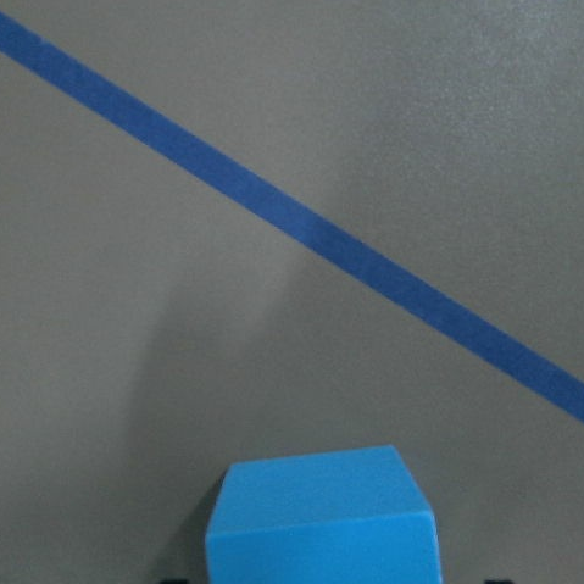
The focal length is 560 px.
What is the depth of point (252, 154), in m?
0.17
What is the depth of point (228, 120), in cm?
16.8
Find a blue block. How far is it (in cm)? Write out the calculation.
Position in the image: (337, 517)
Edges: (212, 515), (432, 515)
Size in the image = 432 - 212 = 220 px
Real size ≈ 5.1 cm
Distance = focal length * real size / size in the image = 560 * 5.1 / 220 = 13.0 cm
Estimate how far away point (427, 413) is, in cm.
17.0
